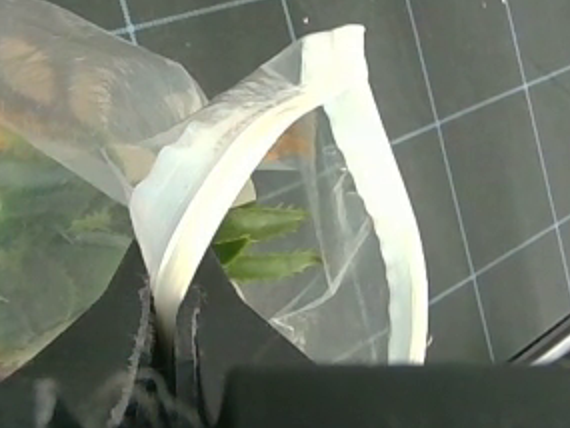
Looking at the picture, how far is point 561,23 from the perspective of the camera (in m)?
0.627

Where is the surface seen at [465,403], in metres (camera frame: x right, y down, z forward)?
(0.008, 0.008, 0.035)

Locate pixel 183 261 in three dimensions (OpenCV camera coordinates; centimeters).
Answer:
(-1.5, 0.7, 11.4)

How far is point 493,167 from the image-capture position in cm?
57.3

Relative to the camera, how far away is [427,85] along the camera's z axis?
52.9cm

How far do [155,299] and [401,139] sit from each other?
418 millimetres

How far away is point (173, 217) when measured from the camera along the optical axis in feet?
0.387

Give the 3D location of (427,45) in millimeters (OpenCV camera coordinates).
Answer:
(93, -113, 529)

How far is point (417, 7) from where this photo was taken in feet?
1.717

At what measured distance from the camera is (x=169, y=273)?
4.43 inches

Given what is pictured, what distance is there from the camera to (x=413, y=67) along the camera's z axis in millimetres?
520

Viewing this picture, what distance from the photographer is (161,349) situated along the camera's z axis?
9.6 cm

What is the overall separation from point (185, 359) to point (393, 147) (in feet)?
1.416

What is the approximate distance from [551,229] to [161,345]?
1.844 ft

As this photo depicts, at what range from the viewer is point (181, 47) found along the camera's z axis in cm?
40.7
